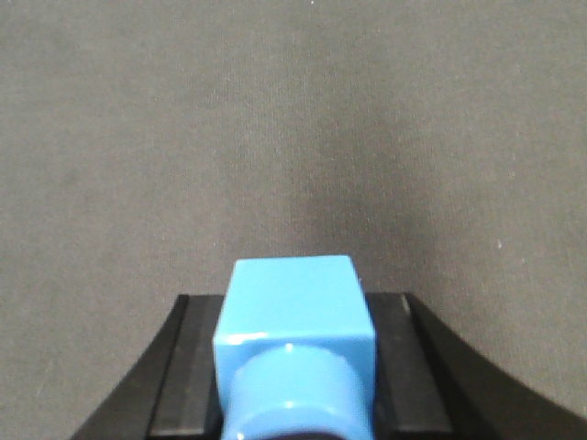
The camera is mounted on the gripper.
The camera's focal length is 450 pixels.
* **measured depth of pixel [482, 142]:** 320 mm.
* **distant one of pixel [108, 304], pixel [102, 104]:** Pixel [102, 104].
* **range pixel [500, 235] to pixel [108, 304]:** 273 mm.
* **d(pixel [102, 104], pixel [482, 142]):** 300 mm.
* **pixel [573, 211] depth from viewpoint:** 298 mm.
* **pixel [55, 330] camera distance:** 326 mm.
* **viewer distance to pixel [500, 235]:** 299 mm.
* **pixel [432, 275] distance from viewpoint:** 297 mm.
